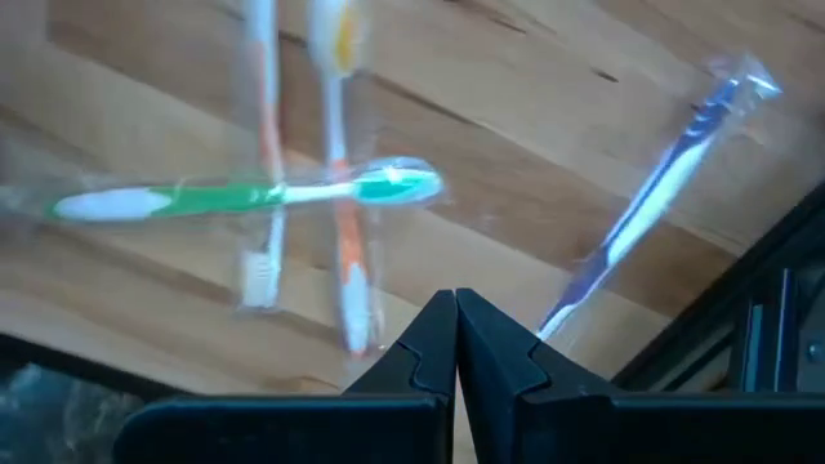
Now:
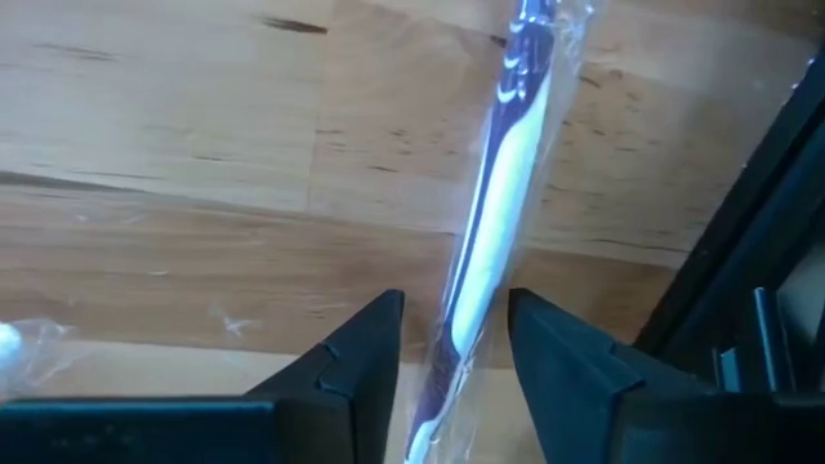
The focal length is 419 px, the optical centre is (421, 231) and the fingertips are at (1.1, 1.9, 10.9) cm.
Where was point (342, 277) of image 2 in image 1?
[557, 205]
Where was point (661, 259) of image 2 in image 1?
[731, 248]
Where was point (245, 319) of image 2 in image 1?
[495, 214]
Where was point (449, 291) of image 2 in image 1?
[611, 231]
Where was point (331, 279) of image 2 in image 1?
[552, 205]
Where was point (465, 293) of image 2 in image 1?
[620, 232]
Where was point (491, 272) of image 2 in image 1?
[639, 230]
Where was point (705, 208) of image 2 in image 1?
[769, 221]
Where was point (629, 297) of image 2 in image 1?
[702, 266]
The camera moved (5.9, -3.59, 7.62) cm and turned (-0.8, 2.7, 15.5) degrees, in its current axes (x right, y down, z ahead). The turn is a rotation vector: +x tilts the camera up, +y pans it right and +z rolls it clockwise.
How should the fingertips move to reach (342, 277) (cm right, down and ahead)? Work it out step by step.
Match in image 1: (557, 205)
Lens distortion: small
With the camera's turn undone = (557, 205) rotated by (0.8, -2.7, -15.5) degrees = (523, 167)
Parallax in x = 523 - 342 = 181 px
Pixels from centre = 523 - 421 = 102 px
Depth = (focal length * move right - pixels from centre * move ahead) / parallax = (419 * 5.9 - 102 * 7.62) / 181 = (2472.1 - 777.24) / 181 = 1694.86 / 181 = 9.4 cm
Right of the camera = (x - centre x) * depth / focal length = (342 - 421) * 9.4 / 419 = -1.8 cm
Down from the camera = (y - centre y) * depth / focal length = (277 - 231) * 9.4 / 419 = 1.0 cm
Offset = (right, down, depth) - fingertips = (-1.8, 1.0, 9.4) - (1.1, 1.9, 10.9) = (-2.9, -0.9, -1.5) cm
Is that point where the fingertips would close? maybe
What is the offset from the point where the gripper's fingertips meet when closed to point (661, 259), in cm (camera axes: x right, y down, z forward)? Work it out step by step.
Match in image 1: (731, 248)
Lens distortion: small
With the camera's turn undone = (731, 248) rotated by (0.8, -2.7, -15.5) degrees = (695, 164)
Parallax in y = 164 - 259 = -95 px
Pixels from centre = 164 - 231 = -67 px
Depth = (focal length * move down - pixels from centre * move ahead) / parallax = (419 * (-3.59) - (-67) * 7.62) / (-95) = (-1504.21 - (-510.54)) / (-95) = -993.67 / (-95) = 10.5 cm
Right of the camera = (x - centre x) * depth / focal length = (661 - 421) * 10.5 / 419 = 6.0 cm
Down from the camera = (y - centre y) * depth / focal length = (259 - 231) * 10.5 / 419 = 0.7 cm
Offset = (right, down, depth) - fingertips = (6.0, 0.7, 10.5) - (1.1, 1.9, 10.9) = (4.9, -1.2, -0.4) cm
Is that point where the fingertips would close? maybe
